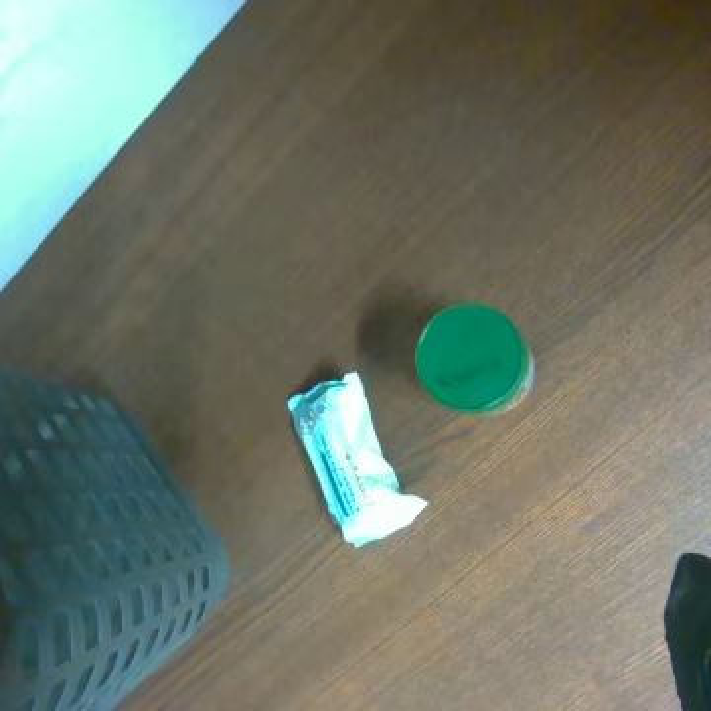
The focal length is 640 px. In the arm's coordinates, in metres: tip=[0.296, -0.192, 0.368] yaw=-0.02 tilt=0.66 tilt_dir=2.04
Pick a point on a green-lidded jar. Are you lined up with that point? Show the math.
Green-lidded jar: at (473, 358)
Where the gripper would land if lowered vertically: (530, 478)
Error right in the picture ≈ -0.024 m
Error up in the picture ≈ 0.075 m
Picture right, in the arm's axes = (cos(yaw), sin(yaw)) = (cos(-0.02), sin(-0.02)) = (1.000, -0.020)
Picture up, in the arm's axes = (-sin(yaw), cos(yaw)) = (0.020, 1.000)
Move = error right × picture right + error up × picture up = -0.024 × (1.000, -0.020) + 0.075 × (0.020, 1.000) = (-0.022, 0.075) m
New position = tip + move = (0.296, -0.192) + (-0.022, 0.075) = (0.274, -0.117) m
Length of the move = √((-0.022)² + 0.075²) = 0.078 m
Lined up (within 0.02 m)? 0.078 ≥ 0.02, so no
